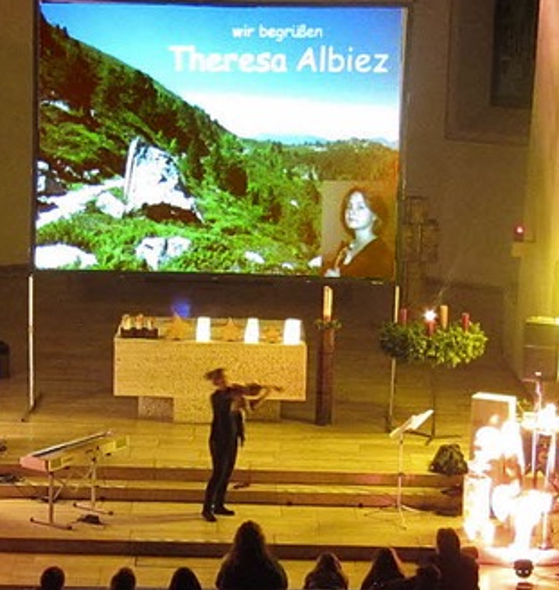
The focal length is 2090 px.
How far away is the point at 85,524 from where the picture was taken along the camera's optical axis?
49.5 feet

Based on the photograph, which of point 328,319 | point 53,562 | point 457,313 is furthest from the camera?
point 457,313

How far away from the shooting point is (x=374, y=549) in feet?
48.5

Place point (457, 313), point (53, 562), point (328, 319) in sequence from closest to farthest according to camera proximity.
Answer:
point (53, 562), point (328, 319), point (457, 313)

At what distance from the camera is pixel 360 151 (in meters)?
18.4

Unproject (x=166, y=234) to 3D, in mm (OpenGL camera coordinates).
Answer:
(-1012, 538, -18685)

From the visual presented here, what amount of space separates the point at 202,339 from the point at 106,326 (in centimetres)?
362

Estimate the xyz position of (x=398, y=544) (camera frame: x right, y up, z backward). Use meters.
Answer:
(0.84, -1.77, -14.87)

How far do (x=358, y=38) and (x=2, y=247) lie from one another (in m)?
6.19

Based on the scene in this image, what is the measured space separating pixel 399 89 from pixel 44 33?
3.15 metres

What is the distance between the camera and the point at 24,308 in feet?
70.6

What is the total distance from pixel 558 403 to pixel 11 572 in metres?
4.60

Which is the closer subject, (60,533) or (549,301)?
(60,533)

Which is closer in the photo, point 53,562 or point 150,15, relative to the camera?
point 53,562

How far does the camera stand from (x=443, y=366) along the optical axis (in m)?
19.4

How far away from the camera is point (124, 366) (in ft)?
56.8

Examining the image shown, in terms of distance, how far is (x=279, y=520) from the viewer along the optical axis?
50.4ft

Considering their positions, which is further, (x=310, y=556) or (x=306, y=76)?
(x=306, y=76)

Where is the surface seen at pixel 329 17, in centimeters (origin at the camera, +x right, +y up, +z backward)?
(43, 240, -1817)

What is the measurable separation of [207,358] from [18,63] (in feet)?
20.3

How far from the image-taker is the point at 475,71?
22.1 meters

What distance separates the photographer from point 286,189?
1867cm

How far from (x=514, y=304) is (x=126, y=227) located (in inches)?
151
